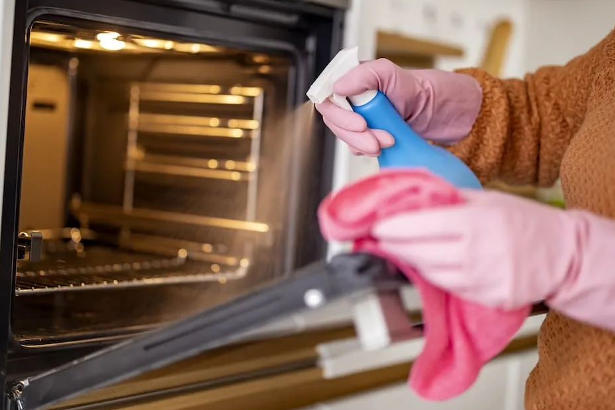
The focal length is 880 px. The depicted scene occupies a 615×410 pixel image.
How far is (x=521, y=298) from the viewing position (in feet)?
2.07

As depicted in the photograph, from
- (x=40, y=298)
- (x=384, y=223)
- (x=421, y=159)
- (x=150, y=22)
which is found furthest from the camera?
(x=40, y=298)

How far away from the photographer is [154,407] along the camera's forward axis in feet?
3.49

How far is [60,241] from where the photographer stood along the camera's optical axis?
1505mm

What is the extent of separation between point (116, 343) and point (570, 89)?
641 mm

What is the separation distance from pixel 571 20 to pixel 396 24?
55 cm

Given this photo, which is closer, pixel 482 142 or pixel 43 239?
pixel 482 142

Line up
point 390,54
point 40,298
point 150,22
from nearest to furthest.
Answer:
1. point 150,22
2. point 40,298
3. point 390,54

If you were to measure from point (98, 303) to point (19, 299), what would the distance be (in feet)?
0.45

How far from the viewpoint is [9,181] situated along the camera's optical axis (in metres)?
0.91

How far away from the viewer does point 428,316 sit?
675 mm

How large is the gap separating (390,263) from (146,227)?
905mm

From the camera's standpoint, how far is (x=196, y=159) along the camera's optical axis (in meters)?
1.49

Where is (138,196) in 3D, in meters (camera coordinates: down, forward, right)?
(-0.02, 1.52, -0.29)

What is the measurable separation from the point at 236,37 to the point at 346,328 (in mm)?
508

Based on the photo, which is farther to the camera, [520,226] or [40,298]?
[40,298]

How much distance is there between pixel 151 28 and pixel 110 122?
463mm

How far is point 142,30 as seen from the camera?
1.07m

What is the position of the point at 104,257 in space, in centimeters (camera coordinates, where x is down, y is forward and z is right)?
(9, 144, -33)

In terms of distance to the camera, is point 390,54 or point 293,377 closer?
point 293,377

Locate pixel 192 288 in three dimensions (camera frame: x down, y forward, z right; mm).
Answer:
(132, 1389, -183)

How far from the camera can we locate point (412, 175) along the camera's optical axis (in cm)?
65

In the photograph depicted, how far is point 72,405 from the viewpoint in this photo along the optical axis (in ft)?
3.27
